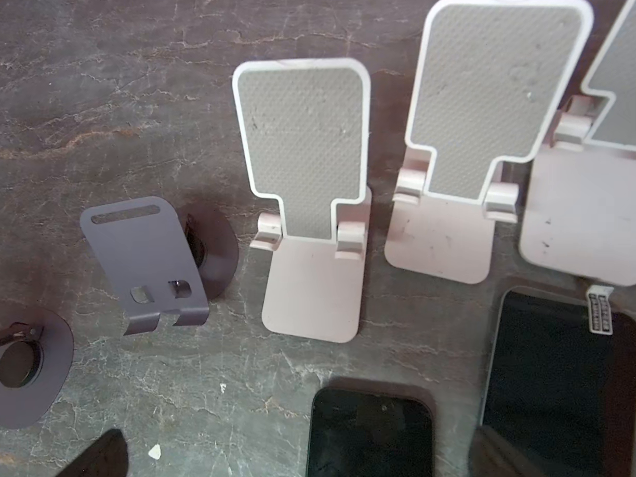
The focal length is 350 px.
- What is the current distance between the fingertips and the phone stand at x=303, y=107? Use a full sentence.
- Right now, the phone stand at x=303, y=107 is 13.4 centimetres from the gripper tips.
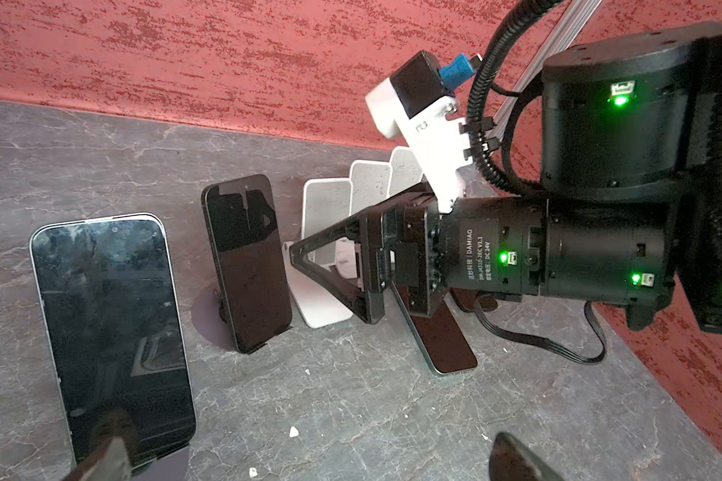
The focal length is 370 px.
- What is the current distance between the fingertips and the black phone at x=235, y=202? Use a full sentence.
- Right now, the black phone at x=235, y=202 is 24.5 centimetres from the gripper tips.
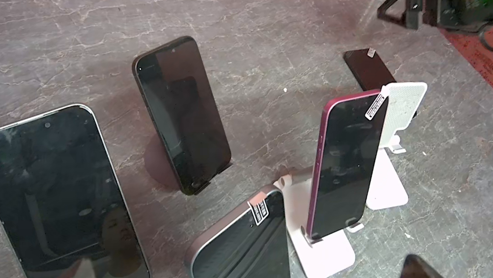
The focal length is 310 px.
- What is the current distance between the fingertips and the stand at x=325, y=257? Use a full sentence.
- Right now, the stand at x=325, y=257 is 29.2 centimetres from the gripper tips.
